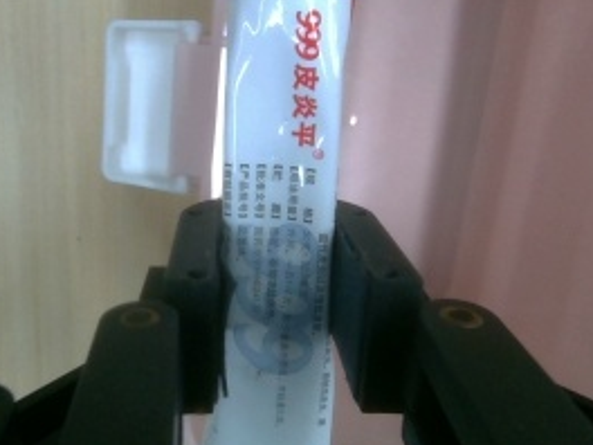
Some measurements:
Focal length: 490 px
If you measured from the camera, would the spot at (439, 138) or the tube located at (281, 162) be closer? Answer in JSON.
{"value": "tube located at (281, 162)"}
